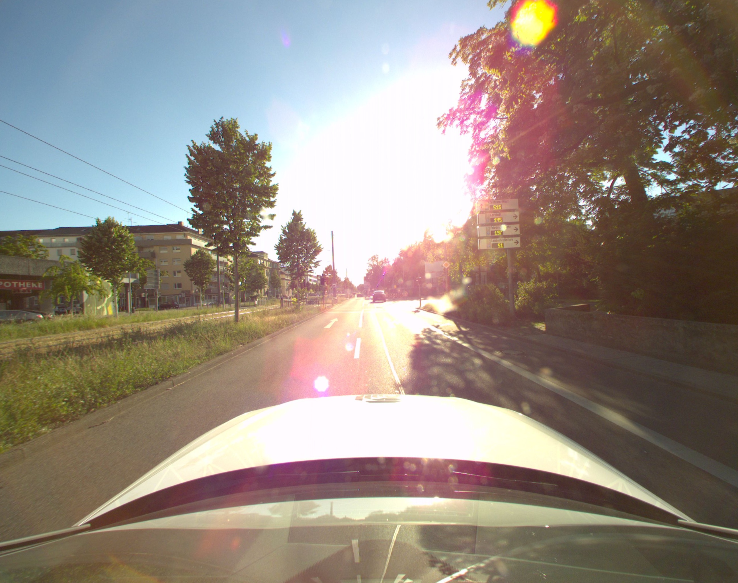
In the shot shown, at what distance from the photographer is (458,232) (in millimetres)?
25291

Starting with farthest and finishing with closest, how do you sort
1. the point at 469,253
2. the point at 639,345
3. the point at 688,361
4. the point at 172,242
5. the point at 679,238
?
the point at 172,242 > the point at 469,253 > the point at 679,238 > the point at 639,345 > the point at 688,361

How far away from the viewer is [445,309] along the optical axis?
18.4 m

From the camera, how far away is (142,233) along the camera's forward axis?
6281 centimetres

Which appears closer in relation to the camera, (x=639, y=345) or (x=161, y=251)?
(x=639, y=345)

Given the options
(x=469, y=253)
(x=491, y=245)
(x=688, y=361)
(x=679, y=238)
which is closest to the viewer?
(x=688, y=361)

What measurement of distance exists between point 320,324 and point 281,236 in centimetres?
949

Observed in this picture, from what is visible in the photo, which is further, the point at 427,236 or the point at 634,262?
the point at 427,236

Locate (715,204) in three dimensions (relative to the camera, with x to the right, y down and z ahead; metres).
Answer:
(9.15, -2.26, 7.41)

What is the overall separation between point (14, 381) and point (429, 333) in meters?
9.76

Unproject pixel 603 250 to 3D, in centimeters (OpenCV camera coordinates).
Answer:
(642, -108, 773)

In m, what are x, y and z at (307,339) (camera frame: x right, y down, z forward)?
(-2.21, 1.62, 9.19)

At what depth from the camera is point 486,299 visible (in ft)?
47.3

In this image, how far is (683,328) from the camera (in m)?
4.95

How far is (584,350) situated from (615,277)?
2403 mm

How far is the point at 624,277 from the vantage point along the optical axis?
687 cm

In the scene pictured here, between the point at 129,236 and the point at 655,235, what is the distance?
91.4 feet

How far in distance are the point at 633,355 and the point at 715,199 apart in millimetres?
5544

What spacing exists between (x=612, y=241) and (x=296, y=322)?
488 inches

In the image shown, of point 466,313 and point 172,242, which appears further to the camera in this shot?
point 172,242

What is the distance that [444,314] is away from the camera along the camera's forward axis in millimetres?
16886

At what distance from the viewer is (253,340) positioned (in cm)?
852

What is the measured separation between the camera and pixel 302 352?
7.16 meters
